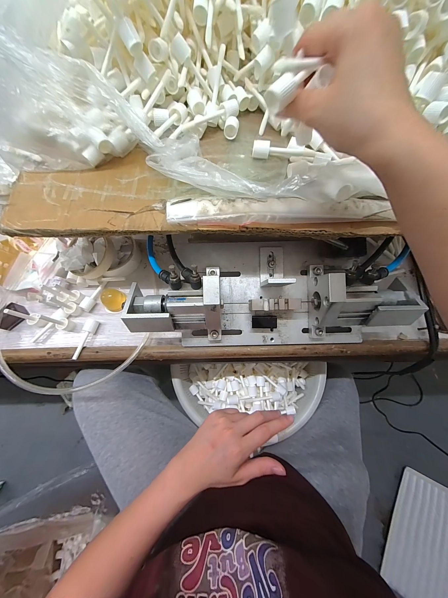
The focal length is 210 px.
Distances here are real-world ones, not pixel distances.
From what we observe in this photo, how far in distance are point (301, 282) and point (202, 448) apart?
0.269 meters

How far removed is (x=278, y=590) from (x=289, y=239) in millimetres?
375

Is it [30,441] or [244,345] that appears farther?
[30,441]

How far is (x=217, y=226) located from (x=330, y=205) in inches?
5.03

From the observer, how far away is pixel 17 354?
1.057 ft

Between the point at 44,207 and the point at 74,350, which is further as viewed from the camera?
the point at 74,350

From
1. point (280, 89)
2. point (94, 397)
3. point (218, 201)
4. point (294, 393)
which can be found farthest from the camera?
point (294, 393)

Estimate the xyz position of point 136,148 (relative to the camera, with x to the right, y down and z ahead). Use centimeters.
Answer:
(-11.9, -20.4, 28.3)

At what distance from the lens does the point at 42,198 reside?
0.867 ft

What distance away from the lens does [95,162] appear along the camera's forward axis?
27.4 centimetres

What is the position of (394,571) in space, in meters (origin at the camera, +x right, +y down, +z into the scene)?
(0.627, 0.997, 0.763)

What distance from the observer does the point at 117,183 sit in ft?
0.881

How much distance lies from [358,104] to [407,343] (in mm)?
347

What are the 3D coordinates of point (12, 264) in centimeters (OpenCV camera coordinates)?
(-35.4, -5.7, 34.8)

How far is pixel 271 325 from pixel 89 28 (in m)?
0.421

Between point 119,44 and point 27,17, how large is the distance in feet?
0.305

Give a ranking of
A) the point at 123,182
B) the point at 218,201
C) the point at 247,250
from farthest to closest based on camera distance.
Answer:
the point at 247,250, the point at 123,182, the point at 218,201

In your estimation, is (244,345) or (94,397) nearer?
(244,345)

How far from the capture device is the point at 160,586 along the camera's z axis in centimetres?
18.6

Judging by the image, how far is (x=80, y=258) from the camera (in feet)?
1.117

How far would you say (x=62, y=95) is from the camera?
0.719 feet

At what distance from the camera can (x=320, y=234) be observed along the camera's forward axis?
0.245 m

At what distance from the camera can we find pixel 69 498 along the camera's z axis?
62.4 centimetres
